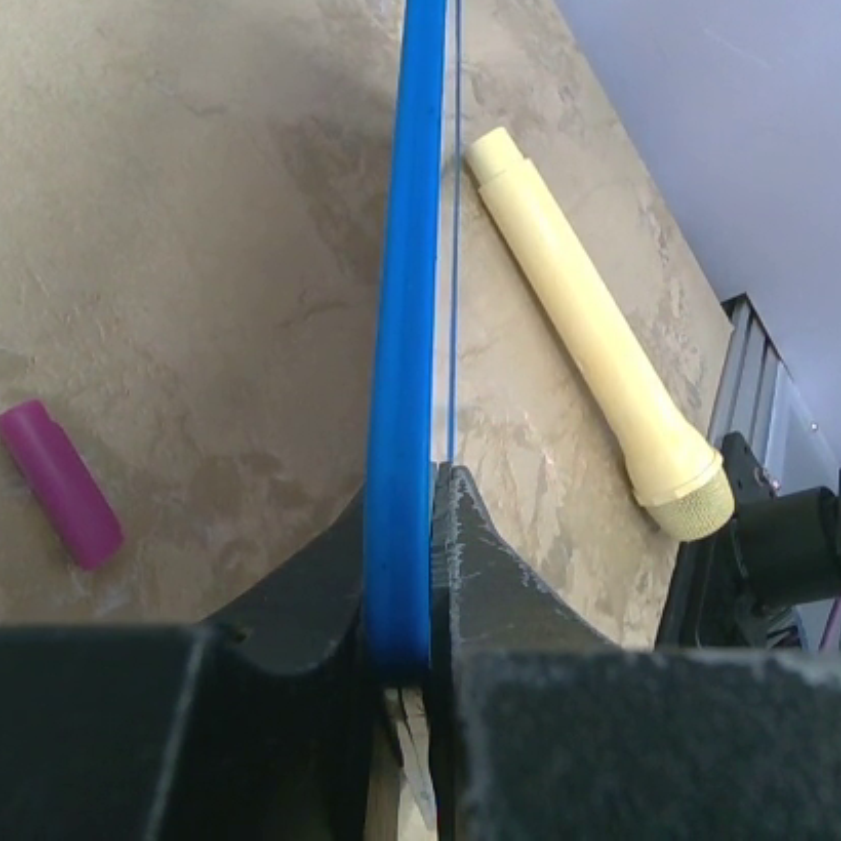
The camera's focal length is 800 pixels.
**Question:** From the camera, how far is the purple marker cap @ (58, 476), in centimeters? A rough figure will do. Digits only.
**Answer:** 19

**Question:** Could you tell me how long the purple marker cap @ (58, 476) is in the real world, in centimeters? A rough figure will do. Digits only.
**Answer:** 4

